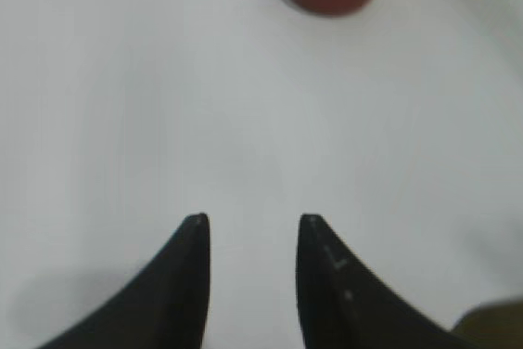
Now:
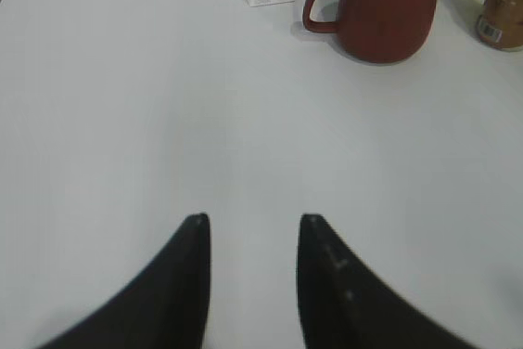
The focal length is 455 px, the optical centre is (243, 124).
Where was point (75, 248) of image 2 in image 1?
[26, 246]
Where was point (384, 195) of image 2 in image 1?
[345, 155]
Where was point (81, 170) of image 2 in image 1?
[23, 160]
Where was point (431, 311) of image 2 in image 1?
[397, 269]
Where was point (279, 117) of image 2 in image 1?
[233, 82]
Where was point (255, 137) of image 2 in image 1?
[209, 107]
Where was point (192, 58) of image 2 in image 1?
[134, 23]
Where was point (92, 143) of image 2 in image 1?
[32, 128]
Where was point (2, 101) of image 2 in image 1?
out of view
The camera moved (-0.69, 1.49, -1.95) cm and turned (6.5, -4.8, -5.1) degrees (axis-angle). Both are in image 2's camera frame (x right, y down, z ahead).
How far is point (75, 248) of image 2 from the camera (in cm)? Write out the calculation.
Same point in image 1: (26, 246)
Lens distortion: small
Corrected for the turn = (26, 246) rotated by (-6.5, 4.8, 5.1) degrees = (52, 279)
Shift in y = 279 - 248 = 31 px
Pixels from centre = 279 - 124 = 155 px
Depth = (focal length * move down - pixels from centre * move ahead) / shift = (455 * 1.49 - 155 * (-1.95)) / 31 = (677.95 - (-302.25)) / 31 = 980.2 / 31 = 31.6 cm
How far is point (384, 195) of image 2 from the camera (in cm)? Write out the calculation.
Same point in image 1: (345, 155)
Lens distortion: small
Corrected for the turn = (345, 155) rotated by (-6.5, 4.8, 5.1) degrees = (382, 220)
Shift in y = 220 - 195 = 25 px
Pixels from centre = 220 - 124 = 96 px
Depth = (focal length * move down - pixels from centre * move ahead) / shift = (455 * 1.49 - 96 * (-1.95)) / 25 = (677.95 - (-187.2)) / 25 = 865.15 / 25 = 34.6 cm
